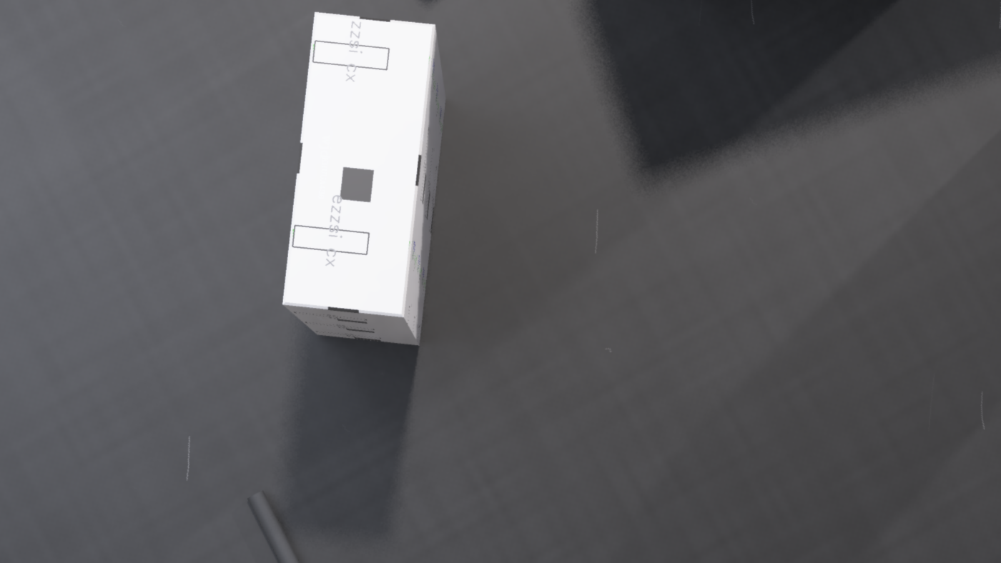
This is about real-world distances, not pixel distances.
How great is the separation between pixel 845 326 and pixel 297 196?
0.248 meters

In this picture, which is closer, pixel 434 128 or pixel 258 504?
pixel 434 128

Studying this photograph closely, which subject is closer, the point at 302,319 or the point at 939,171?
the point at 302,319

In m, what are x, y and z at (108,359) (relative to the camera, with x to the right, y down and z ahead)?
(-0.136, 0.027, 1.066)

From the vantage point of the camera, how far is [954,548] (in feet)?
3.483

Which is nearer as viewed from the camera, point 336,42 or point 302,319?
point 336,42

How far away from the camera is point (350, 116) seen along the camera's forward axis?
0.901 m

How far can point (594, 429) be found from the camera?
1065mm

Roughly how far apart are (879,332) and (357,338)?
7.11 inches

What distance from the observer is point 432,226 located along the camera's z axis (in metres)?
1.069

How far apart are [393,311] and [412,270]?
0.102ft

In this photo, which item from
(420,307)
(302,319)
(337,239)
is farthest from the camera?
(420,307)

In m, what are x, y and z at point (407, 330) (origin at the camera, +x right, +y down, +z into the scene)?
(-0.029, 0.015, 0.972)

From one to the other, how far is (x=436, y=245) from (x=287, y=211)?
0.175 ft

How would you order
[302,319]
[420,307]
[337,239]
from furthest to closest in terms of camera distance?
[420,307] → [302,319] → [337,239]

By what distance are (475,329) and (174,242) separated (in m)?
0.109

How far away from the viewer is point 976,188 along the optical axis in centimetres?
107.0

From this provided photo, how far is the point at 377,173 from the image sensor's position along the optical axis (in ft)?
2.954

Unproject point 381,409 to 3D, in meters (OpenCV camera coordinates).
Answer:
(-0.041, 0.044, 1.065)

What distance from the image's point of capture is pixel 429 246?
1063 millimetres

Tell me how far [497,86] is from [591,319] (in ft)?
0.286

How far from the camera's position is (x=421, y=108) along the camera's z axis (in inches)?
35.50

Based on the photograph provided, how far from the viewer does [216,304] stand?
3.503 feet
